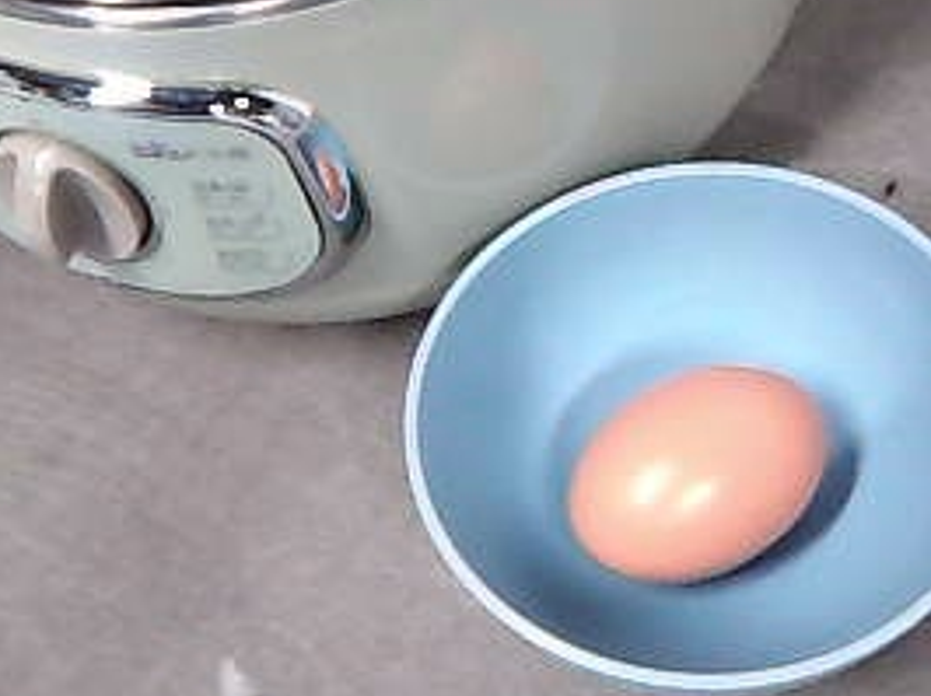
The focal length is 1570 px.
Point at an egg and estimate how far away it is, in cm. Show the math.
Position in the image: (701, 473)
Opposite edges: (592, 555), (805, 395)
Size in pixels = √((805 − 592)² + (555 − 395)²) = 266 px
Actual size ≈ 5.7 cm
Depth = focal length × actual size / size in pixels = 1570 × 5.7 / 266 = 33.6 cm
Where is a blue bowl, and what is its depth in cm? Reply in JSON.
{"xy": [652, 274], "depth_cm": 36.8}
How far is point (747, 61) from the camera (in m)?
0.373
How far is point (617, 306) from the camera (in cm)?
37.3
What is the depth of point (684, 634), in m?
0.345
